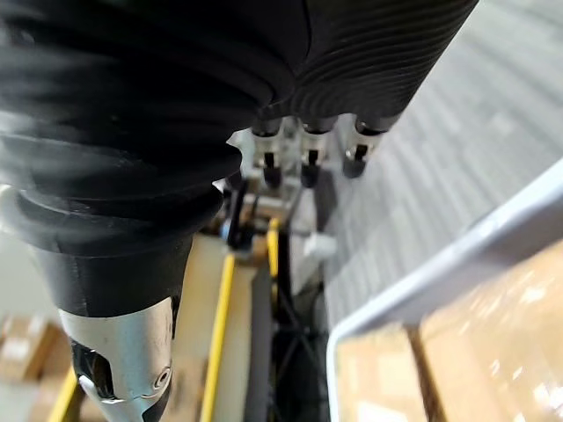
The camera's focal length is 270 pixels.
Input: So how far away from us is point (120, 272) in this picture in centimetres? Just the number.
Output: 6.1
Input: Which lies at a shorter distance from the camera: point (545, 207) or point (330, 39)?
Output: point (330, 39)
Input: am i right that point (347, 62) is further from camera than point (106, 204)
Output: yes
Input: Along the viewing direction, how far away is point (552, 395) in centimetres? Just the number.
Output: 10.9
Input: Can you tell how far point (89, 294) is from the camera in centimetres? Just the number.
Output: 6.1
Input: How far apart are point (106, 204) and point (545, 207) in real space, point to point in centimetres? Just the number.
Output: 20.1
Input: Please estimate how far point (347, 62) lies from point (552, 395). In centimetres, please. Just the number.
Output: 15.8
